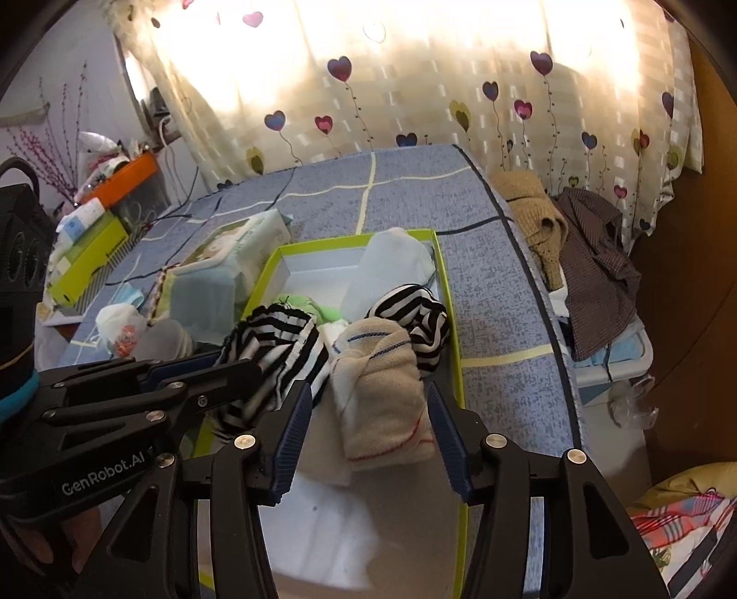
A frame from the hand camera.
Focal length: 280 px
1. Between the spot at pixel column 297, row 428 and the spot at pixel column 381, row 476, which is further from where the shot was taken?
the spot at pixel column 381, row 476
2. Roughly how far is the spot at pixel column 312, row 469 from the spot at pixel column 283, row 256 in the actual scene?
approximately 8.0 in
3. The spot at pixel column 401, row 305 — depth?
approximately 6.7 in
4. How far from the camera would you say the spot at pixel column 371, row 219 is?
approximately 13.0 in
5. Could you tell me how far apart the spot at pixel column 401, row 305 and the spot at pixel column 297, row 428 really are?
approximately 4.0 in
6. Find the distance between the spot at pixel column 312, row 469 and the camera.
approximately 5.2 in
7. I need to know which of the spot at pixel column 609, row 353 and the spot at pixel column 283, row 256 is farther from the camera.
the spot at pixel column 609, row 353
